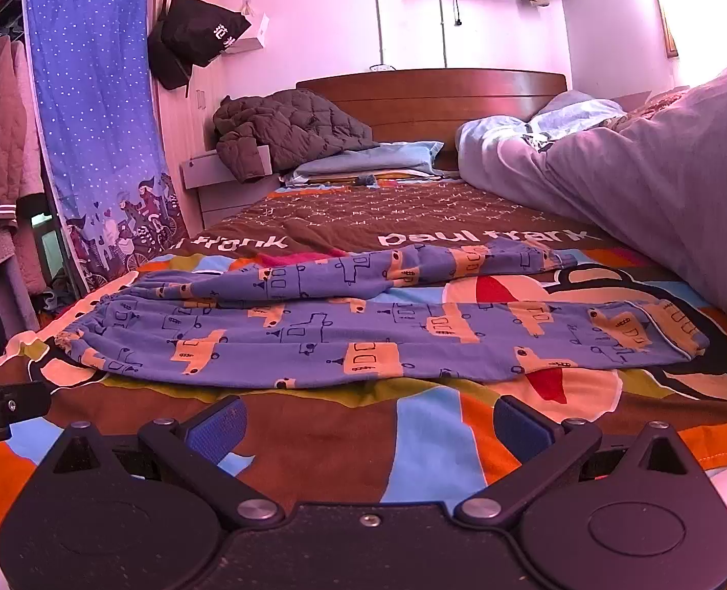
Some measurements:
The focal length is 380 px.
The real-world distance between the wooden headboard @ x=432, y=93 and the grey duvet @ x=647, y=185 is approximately one thousand six hundred thirty-nine millimetres.
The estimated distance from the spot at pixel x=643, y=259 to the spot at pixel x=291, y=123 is one thousand five hundred thirty-nine millimetres.
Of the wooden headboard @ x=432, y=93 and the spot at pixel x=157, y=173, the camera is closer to the spot at pixel x=157, y=173.
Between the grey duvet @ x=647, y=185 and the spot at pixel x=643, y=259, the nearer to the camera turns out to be the grey duvet @ x=647, y=185.
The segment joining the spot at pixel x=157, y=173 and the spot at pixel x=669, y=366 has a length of one thousand four hundred fifty-one millimetres.
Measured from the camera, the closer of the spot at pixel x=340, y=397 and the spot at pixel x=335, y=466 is the spot at pixel x=335, y=466.
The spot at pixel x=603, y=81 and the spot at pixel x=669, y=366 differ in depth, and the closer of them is the spot at pixel x=669, y=366.
